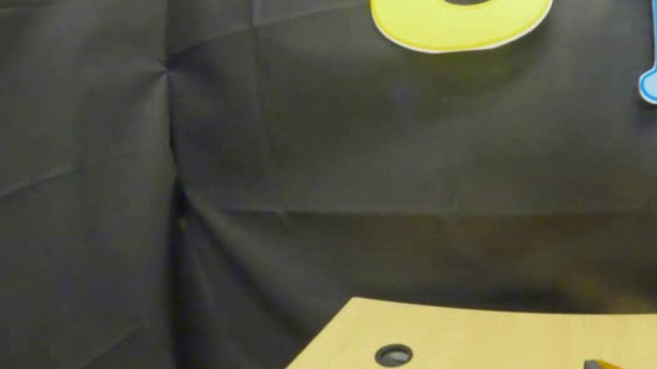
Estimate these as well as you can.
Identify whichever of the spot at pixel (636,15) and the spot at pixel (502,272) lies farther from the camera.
The spot at pixel (502,272)
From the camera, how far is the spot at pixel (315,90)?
Approx. 27.6 inches
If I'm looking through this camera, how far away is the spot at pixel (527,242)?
Approx. 22.8 inches
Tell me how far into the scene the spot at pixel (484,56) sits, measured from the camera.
Approx. 21.3 inches
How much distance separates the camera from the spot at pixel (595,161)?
Approx. 19.4 inches
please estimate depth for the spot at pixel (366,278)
Approx. 29.8 inches
